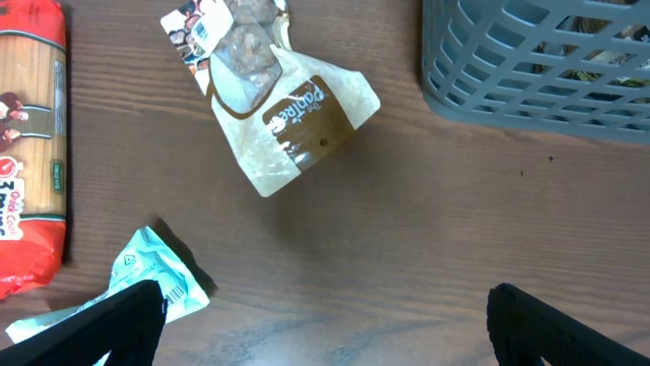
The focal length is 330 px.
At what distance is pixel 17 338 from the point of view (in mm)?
244

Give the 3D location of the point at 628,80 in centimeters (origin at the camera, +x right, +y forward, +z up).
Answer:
(21.5, 23.4, 7.3)

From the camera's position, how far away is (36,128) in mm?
296

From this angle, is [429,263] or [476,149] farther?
[476,149]

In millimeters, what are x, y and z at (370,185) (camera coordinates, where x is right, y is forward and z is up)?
(42, 325, -2)

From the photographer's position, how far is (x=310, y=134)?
0.310 metres

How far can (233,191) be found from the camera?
1.041 ft

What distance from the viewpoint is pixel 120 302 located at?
0.078 metres

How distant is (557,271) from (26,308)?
0.477 m

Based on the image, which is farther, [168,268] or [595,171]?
[595,171]

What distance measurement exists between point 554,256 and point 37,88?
517mm

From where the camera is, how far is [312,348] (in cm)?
28.2

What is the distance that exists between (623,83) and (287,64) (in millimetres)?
261

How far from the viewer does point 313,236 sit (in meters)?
0.309

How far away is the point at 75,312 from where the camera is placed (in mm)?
256

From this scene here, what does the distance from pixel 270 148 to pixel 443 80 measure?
0.548 feet

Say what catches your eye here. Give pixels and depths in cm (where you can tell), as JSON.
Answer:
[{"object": "teal-and-white packet", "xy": [157, 275]}, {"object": "red spaghetti packet", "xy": [30, 153], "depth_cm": 29.0}, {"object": "brown-and-white snack packet", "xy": [296, 122], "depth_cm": 30.8}]

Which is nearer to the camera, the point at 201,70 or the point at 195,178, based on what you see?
the point at 195,178
